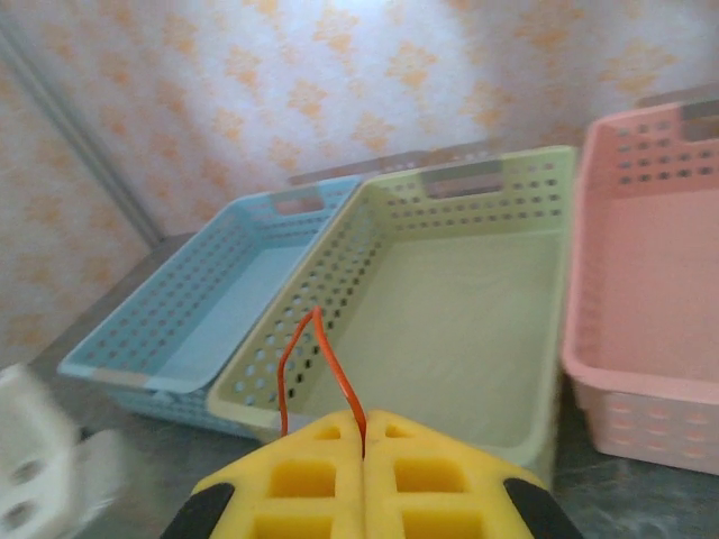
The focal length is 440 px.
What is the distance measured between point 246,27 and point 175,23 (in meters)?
0.104

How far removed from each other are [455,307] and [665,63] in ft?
0.973

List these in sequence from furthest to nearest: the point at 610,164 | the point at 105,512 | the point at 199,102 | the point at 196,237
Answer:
the point at 199,102
the point at 196,237
the point at 610,164
the point at 105,512

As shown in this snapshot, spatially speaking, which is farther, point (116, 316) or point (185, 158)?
point (185, 158)

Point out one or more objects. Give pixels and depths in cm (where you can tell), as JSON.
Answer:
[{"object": "orange cable", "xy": [335, 368]}, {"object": "green basket", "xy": [449, 302], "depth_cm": 38.9}]

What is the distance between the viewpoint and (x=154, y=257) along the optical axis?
2.557 ft

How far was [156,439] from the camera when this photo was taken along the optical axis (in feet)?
1.304

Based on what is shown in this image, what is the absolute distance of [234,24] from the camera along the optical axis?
524 millimetres

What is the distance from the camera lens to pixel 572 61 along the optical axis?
42.4cm

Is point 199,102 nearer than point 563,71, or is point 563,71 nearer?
point 563,71

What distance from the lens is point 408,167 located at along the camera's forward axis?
0.564 m

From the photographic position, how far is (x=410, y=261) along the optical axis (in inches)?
18.18

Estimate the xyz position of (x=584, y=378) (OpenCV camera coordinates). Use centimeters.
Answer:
(10.0, 5.1, 19.7)

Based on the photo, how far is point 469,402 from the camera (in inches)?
11.92

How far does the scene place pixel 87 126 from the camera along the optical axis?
2.376 feet

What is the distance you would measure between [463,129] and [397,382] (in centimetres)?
31.0

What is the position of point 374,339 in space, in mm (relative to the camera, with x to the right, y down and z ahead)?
(9, 65, 388)

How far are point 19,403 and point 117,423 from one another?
35.9cm
